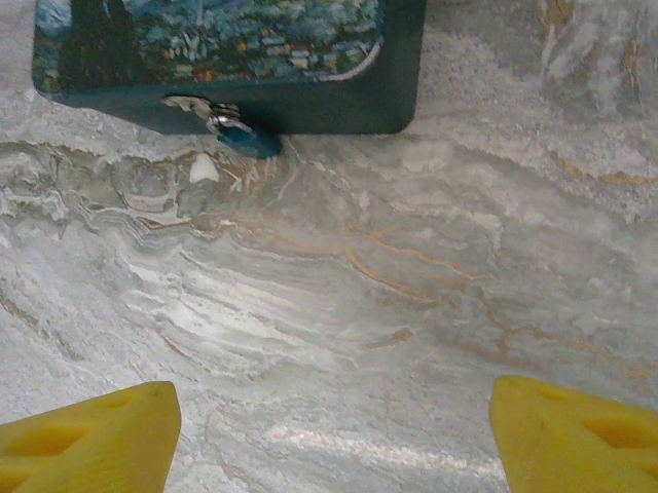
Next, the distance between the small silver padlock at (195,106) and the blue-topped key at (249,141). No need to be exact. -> Roughly 35 mm
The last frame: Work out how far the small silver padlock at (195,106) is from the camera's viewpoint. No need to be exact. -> Roughly 174 mm
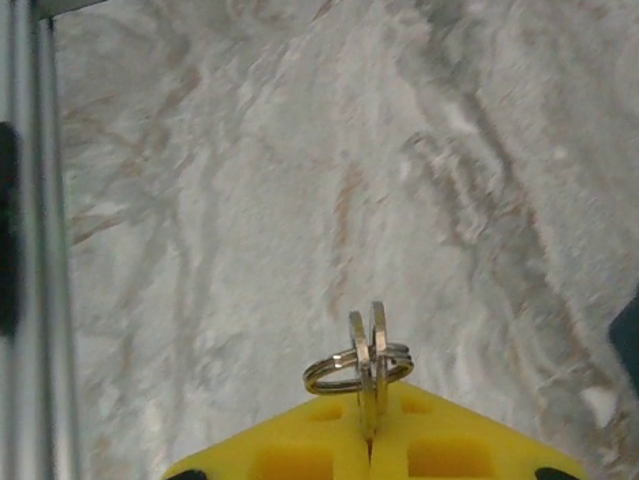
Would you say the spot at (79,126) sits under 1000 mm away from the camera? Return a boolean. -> True
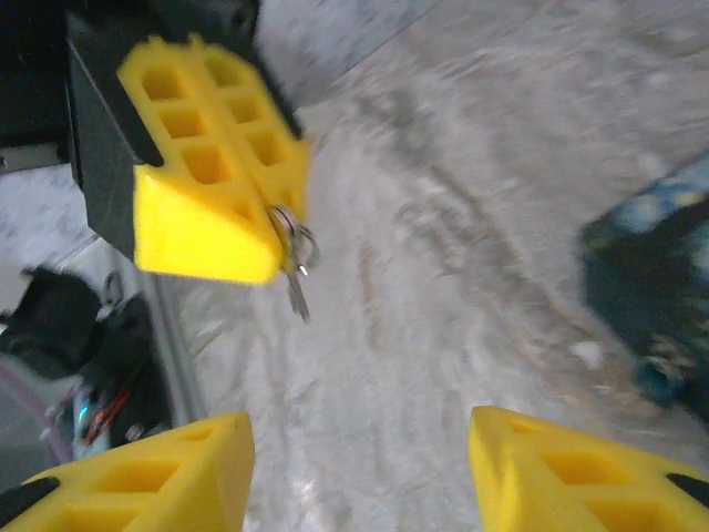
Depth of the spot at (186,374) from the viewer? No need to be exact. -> Roughly 450 mm
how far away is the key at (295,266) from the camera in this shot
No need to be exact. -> Roughly 114 mm
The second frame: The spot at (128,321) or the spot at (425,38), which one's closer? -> The spot at (128,321)
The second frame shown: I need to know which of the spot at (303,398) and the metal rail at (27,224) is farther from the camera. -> The metal rail at (27,224)
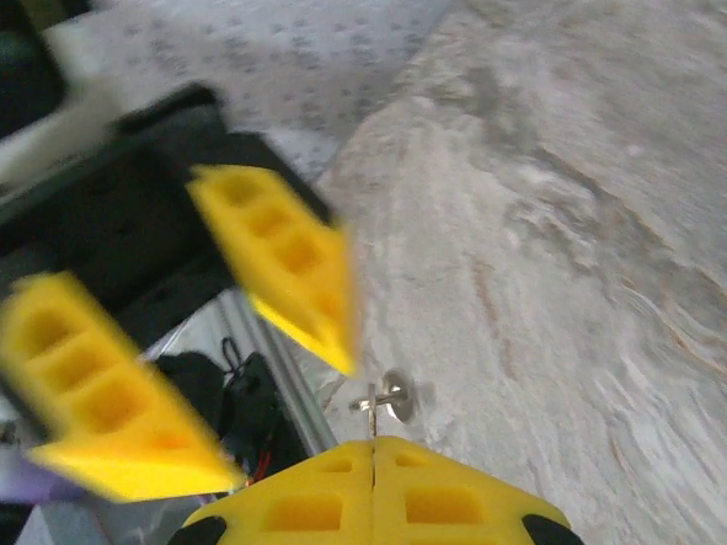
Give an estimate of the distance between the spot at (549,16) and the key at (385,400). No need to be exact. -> Roughly 431 mm
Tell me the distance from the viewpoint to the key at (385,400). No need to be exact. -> Roughly 439 mm
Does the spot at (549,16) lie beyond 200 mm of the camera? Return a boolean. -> True
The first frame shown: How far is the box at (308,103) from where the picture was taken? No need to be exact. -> Roughly 161 mm
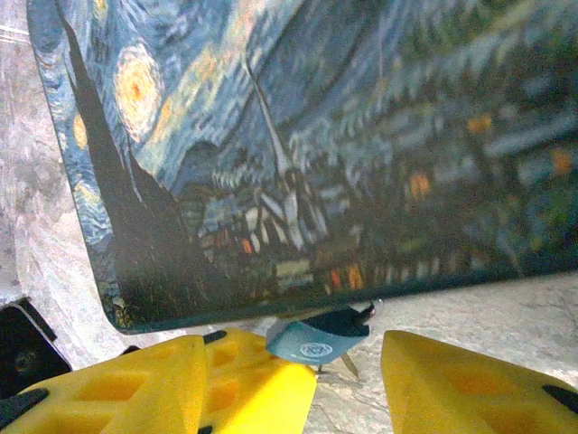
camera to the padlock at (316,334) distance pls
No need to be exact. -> Roughly 107 mm
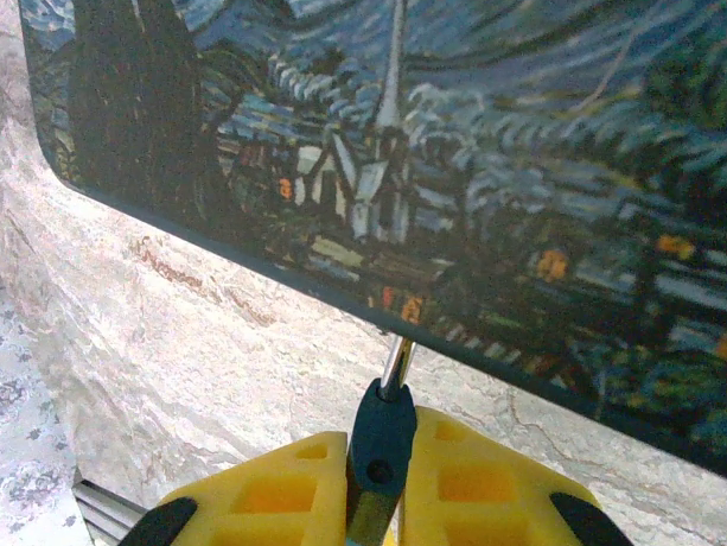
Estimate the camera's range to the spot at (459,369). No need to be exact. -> Roughly 157 mm
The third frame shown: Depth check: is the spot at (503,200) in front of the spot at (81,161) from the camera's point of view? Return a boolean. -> False
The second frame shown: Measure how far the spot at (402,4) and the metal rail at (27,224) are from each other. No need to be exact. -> Roughly 370 mm
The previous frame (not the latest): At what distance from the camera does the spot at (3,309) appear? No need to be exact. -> Roughly 124 mm
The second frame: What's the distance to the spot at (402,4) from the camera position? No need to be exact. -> Roughly 484 mm
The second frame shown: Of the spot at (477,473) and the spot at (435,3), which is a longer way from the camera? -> The spot at (435,3)
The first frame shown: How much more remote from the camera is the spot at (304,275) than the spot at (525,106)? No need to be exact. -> Roughly 39 mm
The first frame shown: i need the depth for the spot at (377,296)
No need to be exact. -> Roughly 204 mm
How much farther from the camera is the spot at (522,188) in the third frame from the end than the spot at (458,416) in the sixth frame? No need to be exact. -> 275 mm
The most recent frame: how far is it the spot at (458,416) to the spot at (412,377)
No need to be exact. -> Roughly 21 mm
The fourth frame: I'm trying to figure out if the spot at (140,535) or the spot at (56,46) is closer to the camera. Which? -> The spot at (56,46)
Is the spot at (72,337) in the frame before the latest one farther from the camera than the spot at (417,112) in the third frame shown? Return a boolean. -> False
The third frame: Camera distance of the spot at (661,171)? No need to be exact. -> Roughly 358 mm
